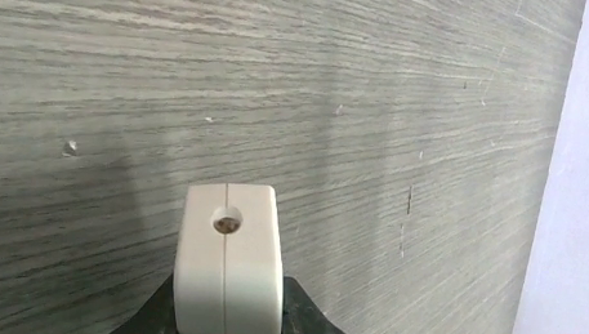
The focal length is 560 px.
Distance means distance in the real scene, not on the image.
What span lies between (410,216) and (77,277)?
206 mm

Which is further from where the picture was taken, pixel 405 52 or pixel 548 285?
pixel 548 285

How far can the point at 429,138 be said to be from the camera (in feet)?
0.989

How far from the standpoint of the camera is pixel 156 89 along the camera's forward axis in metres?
0.137

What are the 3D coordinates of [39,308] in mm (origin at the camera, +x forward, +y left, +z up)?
(117, 57, -31)

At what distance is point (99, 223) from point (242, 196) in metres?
0.039

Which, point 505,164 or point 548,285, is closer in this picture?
point 505,164

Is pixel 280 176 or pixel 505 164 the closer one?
pixel 280 176

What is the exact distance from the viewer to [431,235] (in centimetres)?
33.4

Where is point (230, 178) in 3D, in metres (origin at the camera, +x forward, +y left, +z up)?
(0.167, 0.020, -0.004)

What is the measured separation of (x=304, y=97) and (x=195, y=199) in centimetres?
8.9

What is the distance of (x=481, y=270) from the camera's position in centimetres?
45.6

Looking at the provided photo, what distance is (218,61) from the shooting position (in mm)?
155

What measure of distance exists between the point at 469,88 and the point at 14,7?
0.284 m

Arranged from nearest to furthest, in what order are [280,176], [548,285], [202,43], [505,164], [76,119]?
[76,119]
[202,43]
[280,176]
[505,164]
[548,285]

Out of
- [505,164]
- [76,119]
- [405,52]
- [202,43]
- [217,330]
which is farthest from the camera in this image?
[505,164]

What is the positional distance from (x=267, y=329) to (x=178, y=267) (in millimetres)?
20

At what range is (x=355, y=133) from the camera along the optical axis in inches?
9.05

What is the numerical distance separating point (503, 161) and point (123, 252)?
0.369 metres

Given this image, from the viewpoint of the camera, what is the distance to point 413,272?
0.321 m

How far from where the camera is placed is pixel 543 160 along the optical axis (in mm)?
582

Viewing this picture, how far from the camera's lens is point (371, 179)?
250 millimetres

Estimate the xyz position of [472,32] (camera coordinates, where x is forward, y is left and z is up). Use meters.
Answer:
(0.326, -0.097, 0.073)
